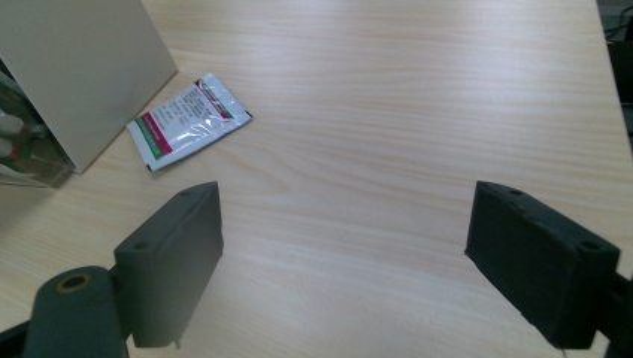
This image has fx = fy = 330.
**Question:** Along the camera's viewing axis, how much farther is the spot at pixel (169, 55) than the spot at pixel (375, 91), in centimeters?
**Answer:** 3.9 centimetres.

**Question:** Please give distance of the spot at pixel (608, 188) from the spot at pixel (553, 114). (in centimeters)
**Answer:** 5.9 centimetres.

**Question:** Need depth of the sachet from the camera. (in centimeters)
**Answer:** 24.9 centimetres.

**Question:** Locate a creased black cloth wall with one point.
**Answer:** Can't see any creased black cloth wall.

